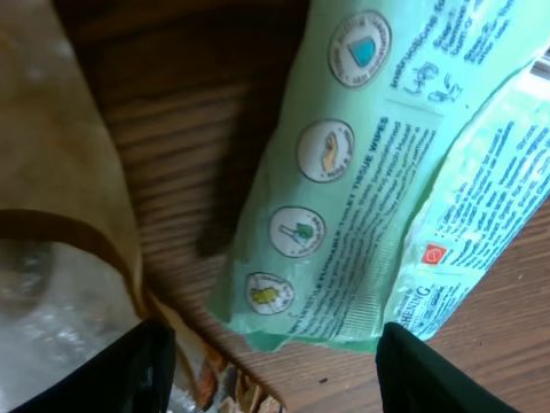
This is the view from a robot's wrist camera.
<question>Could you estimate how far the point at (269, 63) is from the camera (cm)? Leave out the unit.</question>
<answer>8.9</answer>
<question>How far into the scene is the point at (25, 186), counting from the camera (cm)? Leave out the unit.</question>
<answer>8.0</answer>
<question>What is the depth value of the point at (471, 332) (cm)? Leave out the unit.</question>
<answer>15.8</answer>
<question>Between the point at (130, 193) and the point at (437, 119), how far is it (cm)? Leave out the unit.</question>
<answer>8.1</answer>
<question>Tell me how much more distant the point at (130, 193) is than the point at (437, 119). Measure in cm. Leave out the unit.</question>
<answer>2.9</answer>
